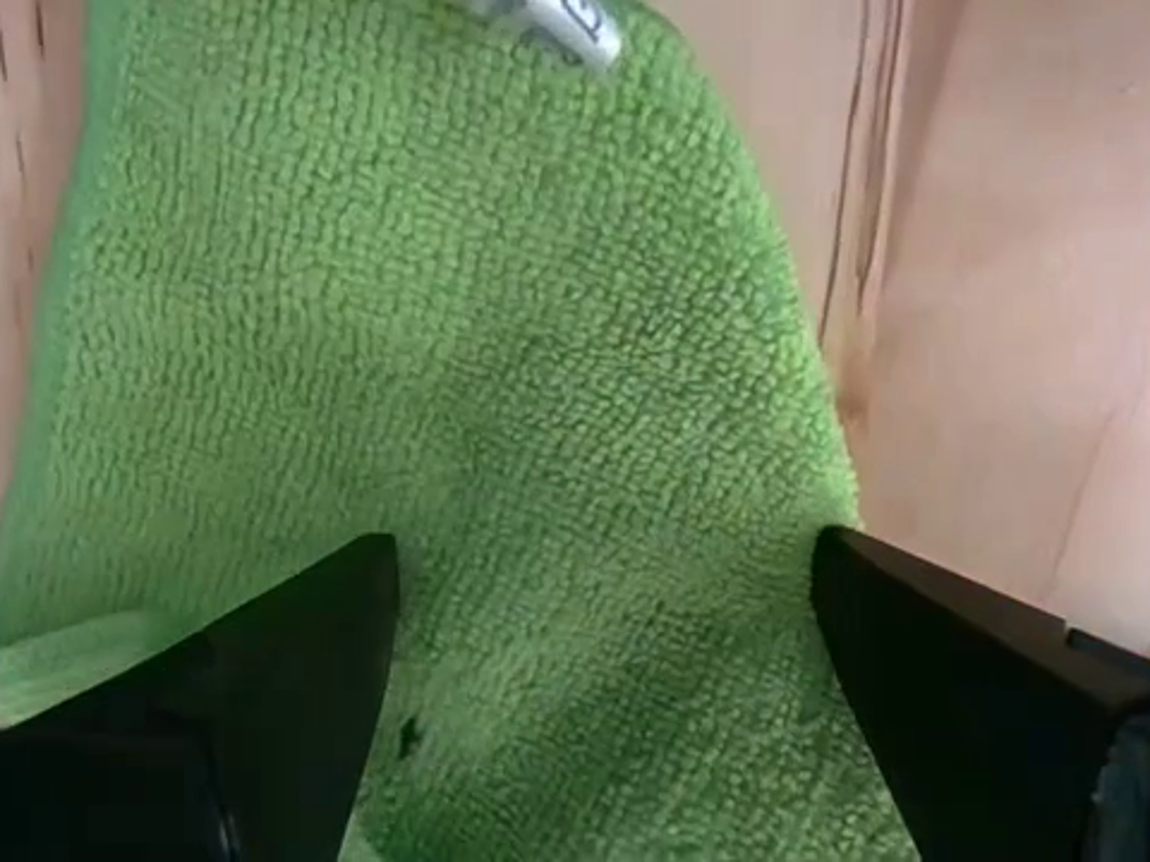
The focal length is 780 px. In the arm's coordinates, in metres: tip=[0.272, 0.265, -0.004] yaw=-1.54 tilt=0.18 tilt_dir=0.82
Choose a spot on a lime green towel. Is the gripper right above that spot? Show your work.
Lime green towel: at (461, 360)
Where the gripper would land: (619, 562)
Gap right in the image ≈ -0.021 m
Gap up in the image ≈ 0.029 m
Image right, in the arm's axes = (cos(yaw), sin(yaw)) = (cos(-1.54), sin(-1.54)) = (0.031, -1.000)
Image up, in the arm's axes = (-sin(yaw), cos(yaw)) = (1.000, 0.031)
Move = gap right * image right + gap up * image up = -0.021 * (0.031, -1.000) + 0.029 * (1.000, 0.031) = (0.028, 0.022) m
Target = tip + move = (0.272, 0.265) + (0.028, 0.022) = (0.300, 0.287) m
Length of the move = sqrt(0.028^2 + 0.022^2) = 0.036 m
Lined up (within 0.02 m)? 0.036 >= 0.02, so no
